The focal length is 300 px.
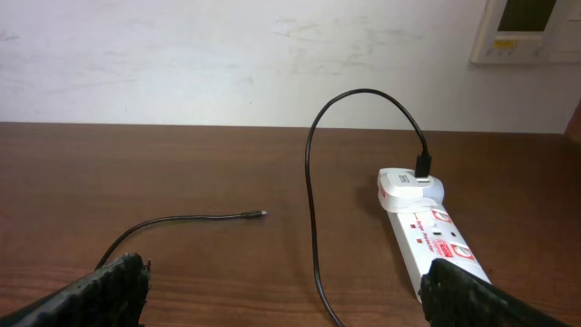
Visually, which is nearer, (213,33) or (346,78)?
(213,33)

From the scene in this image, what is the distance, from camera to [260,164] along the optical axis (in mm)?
489

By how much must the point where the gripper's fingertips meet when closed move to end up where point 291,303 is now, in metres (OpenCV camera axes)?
(0.004, 0.096, 0.176)

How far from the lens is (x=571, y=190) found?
0.440 m

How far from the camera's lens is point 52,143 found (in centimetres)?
55.2

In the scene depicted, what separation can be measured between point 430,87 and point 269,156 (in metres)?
0.351

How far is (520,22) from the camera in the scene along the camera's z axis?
51.2 centimetres

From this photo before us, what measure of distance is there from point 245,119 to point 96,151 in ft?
0.922

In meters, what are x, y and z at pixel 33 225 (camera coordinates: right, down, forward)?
(-0.312, 0.077, 0.357)

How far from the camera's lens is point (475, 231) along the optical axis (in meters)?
0.357

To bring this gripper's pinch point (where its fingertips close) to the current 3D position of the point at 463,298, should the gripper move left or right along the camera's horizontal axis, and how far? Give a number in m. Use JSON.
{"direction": "right", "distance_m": 0.045}

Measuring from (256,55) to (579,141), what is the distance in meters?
0.670

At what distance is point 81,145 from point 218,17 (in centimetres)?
34.6

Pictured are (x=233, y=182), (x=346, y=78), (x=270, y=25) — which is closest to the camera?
(x=233, y=182)

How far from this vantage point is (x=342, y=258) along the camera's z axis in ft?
1.043

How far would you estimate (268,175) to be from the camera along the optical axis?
18.16 inches

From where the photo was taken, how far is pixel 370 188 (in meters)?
0.434

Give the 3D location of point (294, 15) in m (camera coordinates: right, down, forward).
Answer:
(0.012, -0.261, 0.522)

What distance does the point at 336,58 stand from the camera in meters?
0.557

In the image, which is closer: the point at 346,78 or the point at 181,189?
the point at 181,189

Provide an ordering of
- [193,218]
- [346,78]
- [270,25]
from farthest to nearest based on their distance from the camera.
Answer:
[346,78] → [270,25] → [193,218]

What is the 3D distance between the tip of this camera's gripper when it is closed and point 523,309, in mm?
60

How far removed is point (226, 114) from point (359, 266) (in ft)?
1.390

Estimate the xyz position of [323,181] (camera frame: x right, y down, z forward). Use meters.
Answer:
(0.054, 0.029, 0.450)

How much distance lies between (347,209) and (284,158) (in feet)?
0.526

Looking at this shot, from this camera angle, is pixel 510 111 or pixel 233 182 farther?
pixel 510 111

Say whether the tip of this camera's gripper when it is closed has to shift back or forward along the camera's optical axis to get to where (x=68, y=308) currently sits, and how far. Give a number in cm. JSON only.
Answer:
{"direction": "back", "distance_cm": 3.2}
